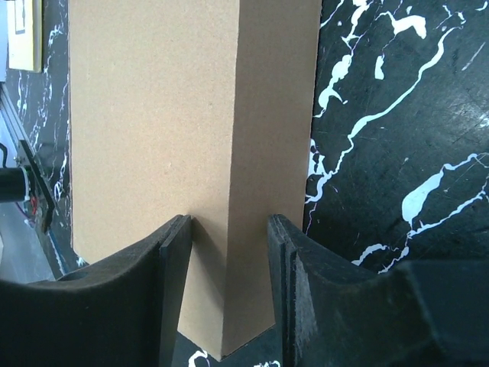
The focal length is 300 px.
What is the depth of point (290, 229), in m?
0.12
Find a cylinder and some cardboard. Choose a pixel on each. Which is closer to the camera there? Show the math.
Cylinder: at (14, 179), depth ≈ 51.0 cm
Cardboard: at (192, 91), depth ≈ 14.2 cm
Depths: 14.2 < 51.0
Closer to the camera: cardboard
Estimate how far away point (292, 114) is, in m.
0.15
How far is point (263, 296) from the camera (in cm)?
15.6
